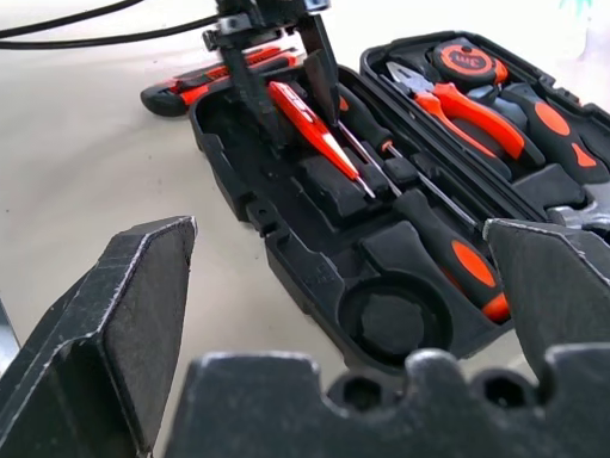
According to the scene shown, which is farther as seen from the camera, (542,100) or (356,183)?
(542,100)

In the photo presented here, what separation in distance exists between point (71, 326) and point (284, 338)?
0.190 metres

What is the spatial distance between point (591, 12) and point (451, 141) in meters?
0.372

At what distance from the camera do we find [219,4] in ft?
0.938

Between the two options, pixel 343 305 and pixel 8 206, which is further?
pixel 8 206

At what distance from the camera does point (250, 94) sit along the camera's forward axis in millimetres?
304

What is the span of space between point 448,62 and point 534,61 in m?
0.108

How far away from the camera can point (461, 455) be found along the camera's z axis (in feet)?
0.152

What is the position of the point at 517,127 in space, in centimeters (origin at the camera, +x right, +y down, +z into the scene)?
(15.5, -7.5, 33.3)

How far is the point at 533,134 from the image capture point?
1.093 ft

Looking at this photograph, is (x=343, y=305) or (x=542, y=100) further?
(x=542, y=100)

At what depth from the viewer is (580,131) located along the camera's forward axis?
0.336 metres

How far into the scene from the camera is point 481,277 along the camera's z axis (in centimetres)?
24.8

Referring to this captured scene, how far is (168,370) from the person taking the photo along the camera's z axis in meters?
0.081

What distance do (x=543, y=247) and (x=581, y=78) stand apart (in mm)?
432

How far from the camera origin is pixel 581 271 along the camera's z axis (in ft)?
0.228

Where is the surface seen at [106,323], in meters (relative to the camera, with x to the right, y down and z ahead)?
(-0.026, 0.012, 0.061)

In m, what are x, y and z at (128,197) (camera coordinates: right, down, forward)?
(-0.113, -0.021, 0.300)

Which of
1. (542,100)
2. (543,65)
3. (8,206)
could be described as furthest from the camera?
(543,65)

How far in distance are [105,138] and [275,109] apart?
0.412 ft

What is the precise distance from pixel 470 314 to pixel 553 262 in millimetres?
169

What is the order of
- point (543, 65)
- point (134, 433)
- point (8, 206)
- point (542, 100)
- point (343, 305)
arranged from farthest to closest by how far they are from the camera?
point (543, 65)
point (542, 100)
point (8, 206)
point (343, 305)
point (134, 433)

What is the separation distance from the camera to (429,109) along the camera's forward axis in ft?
1.113
